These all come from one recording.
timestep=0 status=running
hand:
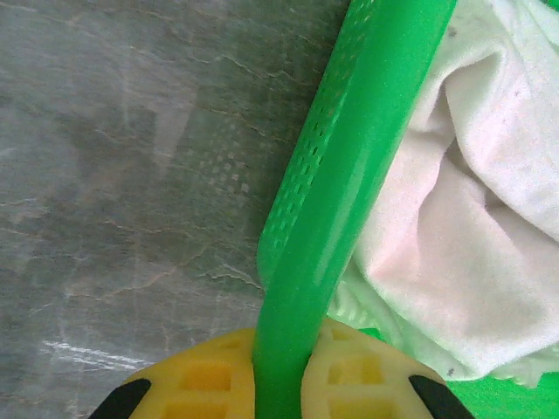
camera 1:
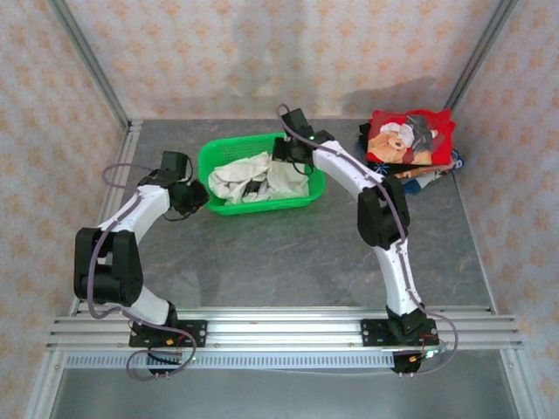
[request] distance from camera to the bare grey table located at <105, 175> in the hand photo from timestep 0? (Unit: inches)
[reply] 5.4
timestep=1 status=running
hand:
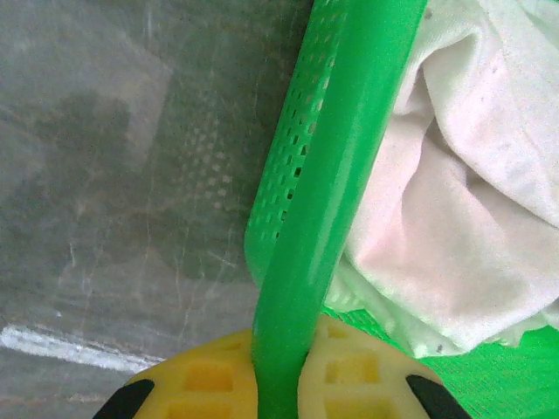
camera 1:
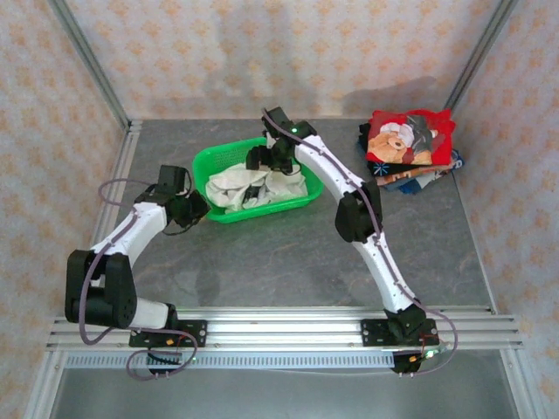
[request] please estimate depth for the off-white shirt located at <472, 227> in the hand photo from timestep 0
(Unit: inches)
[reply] 5.3
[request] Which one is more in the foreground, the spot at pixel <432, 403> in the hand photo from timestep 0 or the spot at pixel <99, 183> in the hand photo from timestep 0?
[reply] spot at pixel <432, 403> in the hand photo from timestep 0
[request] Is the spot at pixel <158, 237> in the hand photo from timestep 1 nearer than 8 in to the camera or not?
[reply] Yes.
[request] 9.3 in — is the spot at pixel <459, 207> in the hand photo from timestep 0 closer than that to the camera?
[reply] Yes.
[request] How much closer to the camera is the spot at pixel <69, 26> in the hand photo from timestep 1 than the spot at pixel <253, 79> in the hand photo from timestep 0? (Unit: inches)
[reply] 1.4
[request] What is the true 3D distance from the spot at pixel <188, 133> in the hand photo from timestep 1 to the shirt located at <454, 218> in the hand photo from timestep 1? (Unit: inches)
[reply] 4.5
